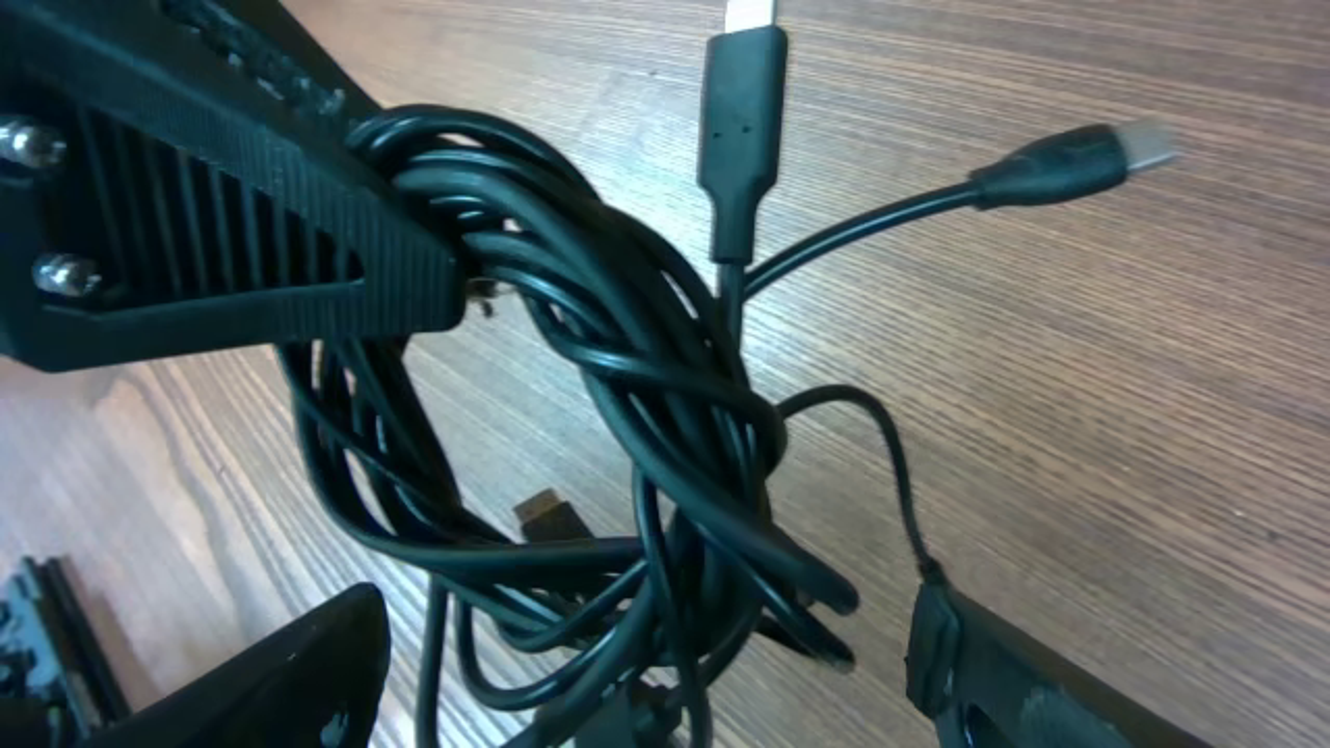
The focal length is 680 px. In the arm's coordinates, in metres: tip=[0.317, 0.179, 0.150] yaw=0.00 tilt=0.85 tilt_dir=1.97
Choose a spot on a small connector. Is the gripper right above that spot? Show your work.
Small connector: at (1073, 165)
Spot straight below the gripper: (672, 619)
Gap right in the picture: about 0.063 m
Gap up in the picture: about 0.063 m
Picture right, in the arm's axes = (cos(yaw), sin(yaw)) = (cos(0.00), sin(0.00)) = (1.000, 0.000)
Picture up, in the arm's axes = (-sin(yaw), cos(yaw)) = (0.000, 1.000)
Move = gap right * picture right + gap up * picture up = 0.063 * (1.000, 0.000) + 0.063 * (0.000, 1.000) = (0.063, 0.063) m
Target = tip + move = (0.317, 0.179) + (0.063, 0.063) = (0.380, 0.242) m
Length of the move = sqrt(0.063^2 + 0.063^2) = 0.089 m
Lined up (within 0.02 m)? 0.089 >= 0.02, so no
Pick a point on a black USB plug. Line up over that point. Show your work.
Black USB plug: at (751, 50)
Spot straight below the gripper: (672, 619)
Gap right in the picture: about 0.022 m
Gap up in the picture: about 0.077 m
Picture right, in the arm's axes = (cos(yaw), sin(yaw)) = (cos(0.00), sin(0.00)) = (1.000, 0.000)
Picture up, in the arm's axes = (-sin(yaw), cos(yaw)) = (0.000, 1.000)
Move = gap right * picture right + gap up * picture up = 0.022 * (1.000, 0.000) + 0.077 * (0.000, 1.000) = (0.022, 0.077) m
Target = tip + move = (0.317, 0.179) + (0.022, 0.077) = (0.339, 0.256) m
Length of the move = sqrt(0.022^2 + 0.077^2) = 0.080 m
Lined up before the move (within 0.02 m)? 0.080 >= 0.02, so no
